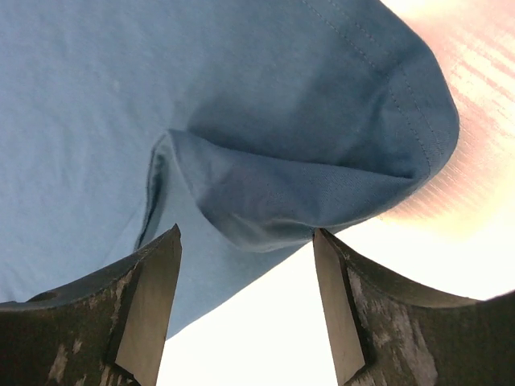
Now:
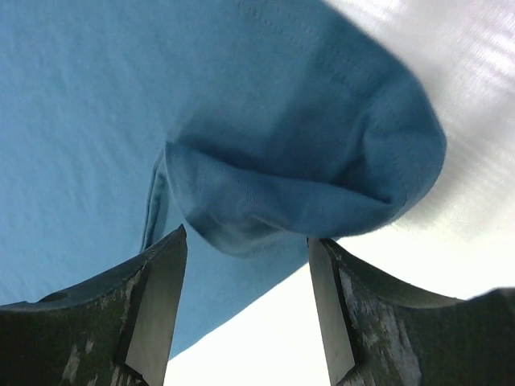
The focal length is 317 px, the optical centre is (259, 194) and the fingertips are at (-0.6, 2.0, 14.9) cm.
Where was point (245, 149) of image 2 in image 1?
[256, 126]
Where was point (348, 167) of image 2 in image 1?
[363, 147]
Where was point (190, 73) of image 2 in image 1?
[206, 42]
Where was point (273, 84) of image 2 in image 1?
[293, 57]
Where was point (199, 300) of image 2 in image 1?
[187, 286]
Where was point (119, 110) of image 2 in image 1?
[123, 78]
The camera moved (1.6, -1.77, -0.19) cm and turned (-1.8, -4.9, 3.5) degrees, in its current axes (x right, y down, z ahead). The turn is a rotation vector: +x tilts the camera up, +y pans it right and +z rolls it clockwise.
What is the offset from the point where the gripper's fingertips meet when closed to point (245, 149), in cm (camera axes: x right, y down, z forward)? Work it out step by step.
Same point in image 1: (256, 126)
Lens distortion: small
With the camera's turn undone = (256, 126) rotated by (1.8, 4.9, -3.5) degrees = (279, 115)
Parallax in x = 279 - 245 = 34 px
Pixels from centre = 279 - 259 = 20 px
Depth = (focal length * move right - pixels from centre * move ahead) / parallax = (317 * 1.6 - 20 * (-0.19)) / 34 = (507.2 - (-3.8)) / 34 = 511 / 34 = 15.0 cm
Right of the camera = (x - centre x) * depth / focal length = (245 - 259) * 15.0 / 317 = -0.7 cm
Down from the camera = (y - centre y) * depth / focal length = (149 - 194) * 15.0 / 317 = -2.1 cm
Offset = (right, down, depth) - fingertips = (-0.7, -2.1, 15.0) - (-0.6, 2.0, 14.9) = (-0.1, -4.1, 0.1) cm
Is that point where the fingertips would close? no
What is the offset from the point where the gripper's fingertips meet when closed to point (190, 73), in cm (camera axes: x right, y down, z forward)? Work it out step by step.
Same point in image 1: (206, 42)
Lens distortion: small
With the camera's turn undone = (206, 42) rotated by (1.8, 4.9, -3.5) degrees = (223, 34)
Parallax in y = 34 - 73 = -39 px
Pixels from centre = 34 - 194 = -160 px
Depth = (focal length * move down - pixels from centre * move ahead) / parallax = (317 * (-1.77) - (-160) * (-0.19)) / (-39) = (-561.09 - 30.4) / (-39) = -591.49 / (-39) = 15.2 cm
Right of the camera = (x - centre x) * depth / focal length = (190 - 259) * 15.2 / 317 = -3.3 cm
Down from the camera = (y - centre y) * depth / focal length = (73 - 194) * 15.2 / 317 = -5.8 cm
Offset = (right, down, depth) - fingertips = (-3.3, -5.8, 15.2) - (-0.6, 2.0, 14.9) = (-2.7, -7.8, 0.3) cm
Is that point where the fingertips would close? no
